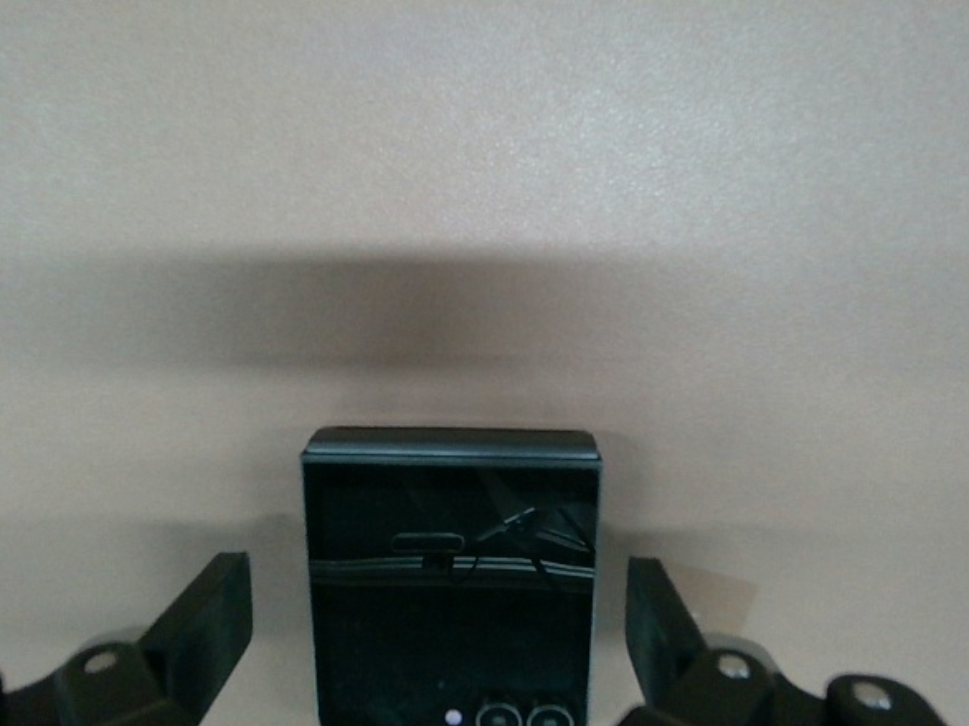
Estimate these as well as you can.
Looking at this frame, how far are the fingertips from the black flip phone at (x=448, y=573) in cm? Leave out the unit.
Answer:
1.3
